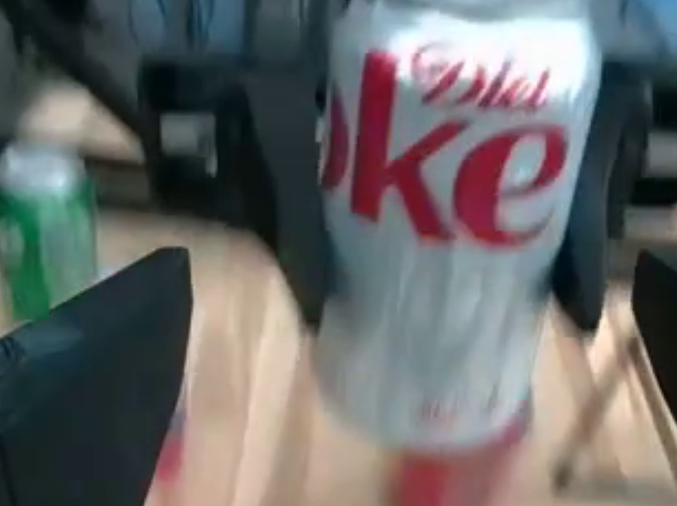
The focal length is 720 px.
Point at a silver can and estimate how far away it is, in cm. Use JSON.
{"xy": [465, 54], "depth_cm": 15.1}
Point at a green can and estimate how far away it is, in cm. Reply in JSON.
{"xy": [45, 209], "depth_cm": 47.3}
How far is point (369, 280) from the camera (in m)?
0.171
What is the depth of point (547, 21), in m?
0.155
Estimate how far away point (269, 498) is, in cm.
44.4
